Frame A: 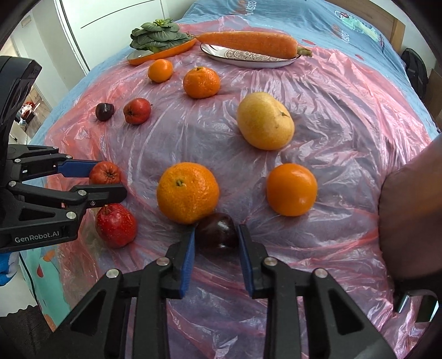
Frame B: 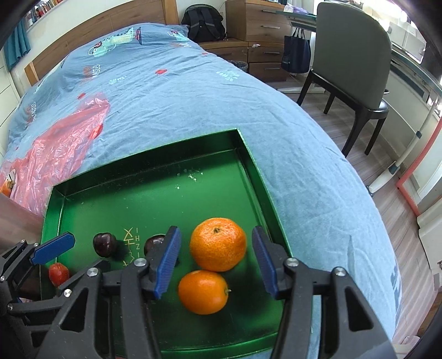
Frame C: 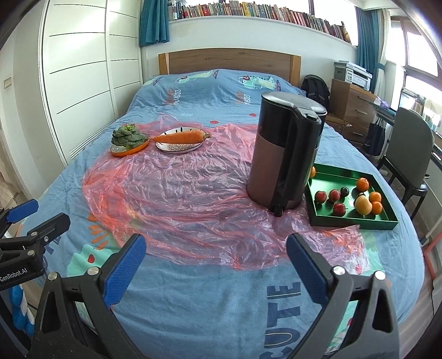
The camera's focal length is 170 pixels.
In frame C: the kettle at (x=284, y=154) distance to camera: 28.0 cm
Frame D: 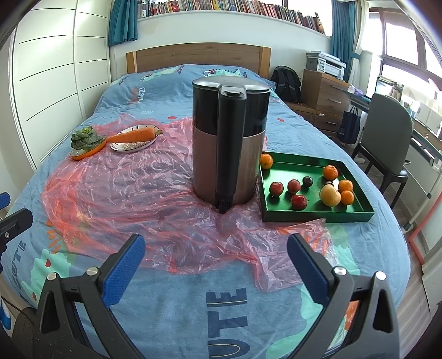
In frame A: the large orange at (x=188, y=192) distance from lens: 10.6 cm
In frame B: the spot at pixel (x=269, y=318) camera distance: 11.0 cm
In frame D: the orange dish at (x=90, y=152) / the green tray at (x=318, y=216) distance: 71.7 cm
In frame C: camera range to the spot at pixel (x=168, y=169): 48.6 cm
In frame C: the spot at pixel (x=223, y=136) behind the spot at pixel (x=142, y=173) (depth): 17.6 cm
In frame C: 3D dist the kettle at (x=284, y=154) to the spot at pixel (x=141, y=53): 218.4 cm
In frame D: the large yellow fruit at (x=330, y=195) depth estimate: 31.7 cm
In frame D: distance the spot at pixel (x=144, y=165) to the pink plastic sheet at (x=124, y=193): 10.5 cm
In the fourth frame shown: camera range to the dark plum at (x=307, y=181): 37.8 cm
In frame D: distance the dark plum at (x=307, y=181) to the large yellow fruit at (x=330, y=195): 7.5 cm
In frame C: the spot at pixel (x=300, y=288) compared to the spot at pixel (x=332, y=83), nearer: The spot at pixel (x=300, y=288)
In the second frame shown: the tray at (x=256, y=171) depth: 15.8 cm
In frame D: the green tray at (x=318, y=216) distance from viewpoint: 29.4 cm
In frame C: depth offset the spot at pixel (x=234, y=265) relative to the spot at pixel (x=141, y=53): -116.9 cm
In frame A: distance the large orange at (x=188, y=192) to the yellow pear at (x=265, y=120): 7.8 cm
